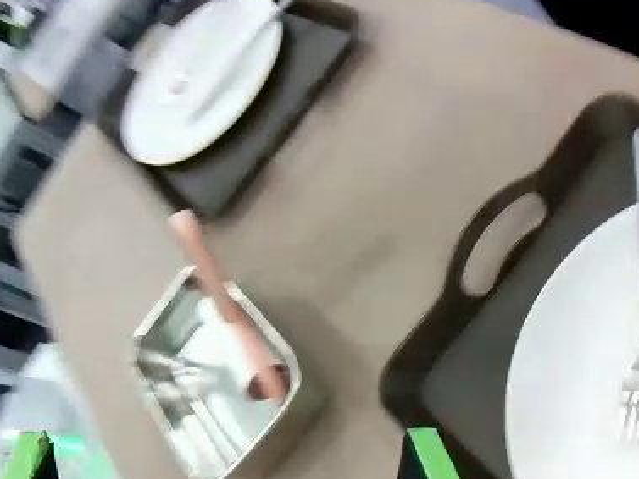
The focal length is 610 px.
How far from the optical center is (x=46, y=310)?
0.772 m

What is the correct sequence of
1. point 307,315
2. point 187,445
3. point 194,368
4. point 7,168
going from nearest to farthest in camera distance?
point 187,445 < point 307,315 < point 194,368 < point 7,168

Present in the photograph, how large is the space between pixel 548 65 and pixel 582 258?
0.177 metres

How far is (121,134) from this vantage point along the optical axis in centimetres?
82.3

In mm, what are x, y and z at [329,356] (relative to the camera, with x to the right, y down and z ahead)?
(9, 93, 488)

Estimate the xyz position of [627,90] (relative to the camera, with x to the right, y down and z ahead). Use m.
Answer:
(0.239, -0.116, 0.427)

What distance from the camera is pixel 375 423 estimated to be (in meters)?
0.438

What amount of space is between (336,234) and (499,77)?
197mm

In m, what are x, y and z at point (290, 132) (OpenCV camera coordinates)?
(-0.028, -0.109, 0.623)

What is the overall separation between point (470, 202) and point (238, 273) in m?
0.236

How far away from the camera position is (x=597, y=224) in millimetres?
403

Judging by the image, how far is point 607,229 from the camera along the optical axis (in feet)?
1.292

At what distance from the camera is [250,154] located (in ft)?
2.107

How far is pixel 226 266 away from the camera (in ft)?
1.966

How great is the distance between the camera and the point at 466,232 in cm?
42.5

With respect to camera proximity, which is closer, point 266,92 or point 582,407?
point 582,407

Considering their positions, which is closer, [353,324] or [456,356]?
[456,356]

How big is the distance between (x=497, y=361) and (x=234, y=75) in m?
0.460

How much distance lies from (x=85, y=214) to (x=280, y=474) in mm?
504

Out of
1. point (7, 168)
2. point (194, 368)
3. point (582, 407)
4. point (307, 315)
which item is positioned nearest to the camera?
point (582, 407)

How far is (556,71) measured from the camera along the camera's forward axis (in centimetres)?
47.1

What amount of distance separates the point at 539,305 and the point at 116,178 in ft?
1.950

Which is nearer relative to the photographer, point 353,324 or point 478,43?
point 353,324
